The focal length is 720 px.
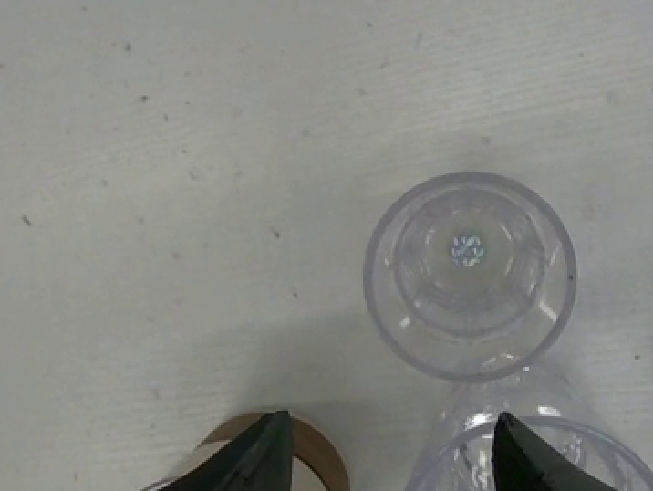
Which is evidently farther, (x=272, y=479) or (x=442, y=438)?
(x=442, y=438)

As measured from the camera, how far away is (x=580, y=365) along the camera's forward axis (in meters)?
0.277

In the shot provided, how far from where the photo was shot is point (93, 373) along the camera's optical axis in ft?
1.042

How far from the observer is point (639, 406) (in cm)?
27.4

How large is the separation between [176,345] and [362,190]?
103mm

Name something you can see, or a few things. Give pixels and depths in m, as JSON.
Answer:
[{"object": "beige-brown cup", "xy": [320, 479], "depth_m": 0.258}]

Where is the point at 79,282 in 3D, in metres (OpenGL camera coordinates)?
(-0.104, -0.016, -0.314)

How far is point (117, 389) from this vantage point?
0.316 m

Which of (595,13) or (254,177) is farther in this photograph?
(254,177)

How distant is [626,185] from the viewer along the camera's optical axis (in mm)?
267

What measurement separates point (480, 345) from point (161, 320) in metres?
0.134

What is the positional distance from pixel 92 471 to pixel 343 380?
0.409 feet

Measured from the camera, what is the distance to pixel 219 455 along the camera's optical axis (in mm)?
118

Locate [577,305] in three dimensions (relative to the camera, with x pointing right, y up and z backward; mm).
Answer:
(99, -24, -275)

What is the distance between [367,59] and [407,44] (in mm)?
16

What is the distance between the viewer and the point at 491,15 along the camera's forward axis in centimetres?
27.1

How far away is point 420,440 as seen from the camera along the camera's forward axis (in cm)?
29.3

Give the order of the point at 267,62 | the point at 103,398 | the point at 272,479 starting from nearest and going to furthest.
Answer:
the point at 272,479
the point at 267,62
the point at 103,398
